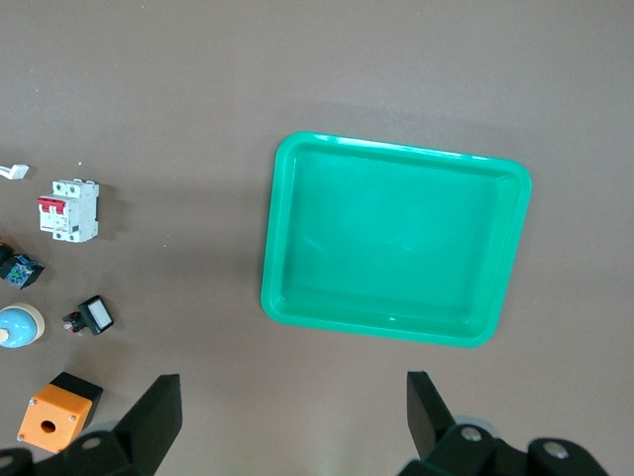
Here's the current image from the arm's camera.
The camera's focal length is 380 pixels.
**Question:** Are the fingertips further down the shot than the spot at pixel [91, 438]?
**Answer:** no

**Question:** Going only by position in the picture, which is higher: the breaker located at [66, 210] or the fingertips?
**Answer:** the breaker located at [66, 210]

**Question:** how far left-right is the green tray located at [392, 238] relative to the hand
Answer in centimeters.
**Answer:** 11.7 centimeters to the right

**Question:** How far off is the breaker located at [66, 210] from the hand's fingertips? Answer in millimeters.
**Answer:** 441 millimeters

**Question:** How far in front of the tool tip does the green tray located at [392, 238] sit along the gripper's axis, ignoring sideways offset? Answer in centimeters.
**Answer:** 37.6 centimeters

